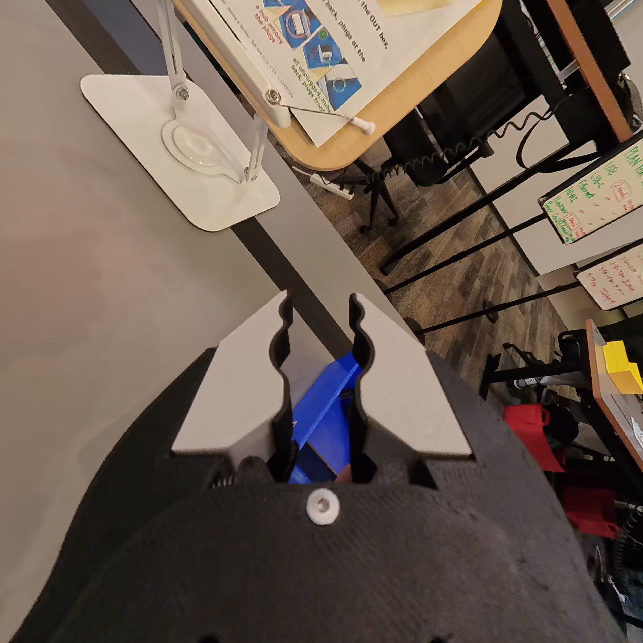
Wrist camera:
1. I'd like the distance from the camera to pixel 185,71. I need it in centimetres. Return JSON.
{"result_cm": 41.4}
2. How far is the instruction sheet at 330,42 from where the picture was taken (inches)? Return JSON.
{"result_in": 9.2}
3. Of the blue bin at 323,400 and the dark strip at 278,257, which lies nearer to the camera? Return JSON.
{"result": "blue bin"}
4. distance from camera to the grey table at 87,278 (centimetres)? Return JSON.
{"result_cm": 26.3}
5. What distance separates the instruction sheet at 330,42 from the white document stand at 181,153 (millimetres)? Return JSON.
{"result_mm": 230}
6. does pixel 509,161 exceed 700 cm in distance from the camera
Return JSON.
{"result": false}
